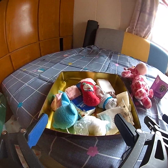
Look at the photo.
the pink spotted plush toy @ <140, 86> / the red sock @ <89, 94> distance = 21.4 cm.
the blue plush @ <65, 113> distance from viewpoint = 16.9 cm.
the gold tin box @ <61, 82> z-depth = 36.7 cm.
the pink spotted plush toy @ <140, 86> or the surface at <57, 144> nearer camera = The surface at <57, 144>.
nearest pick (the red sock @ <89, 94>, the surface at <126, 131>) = The surface at <126, 131>.
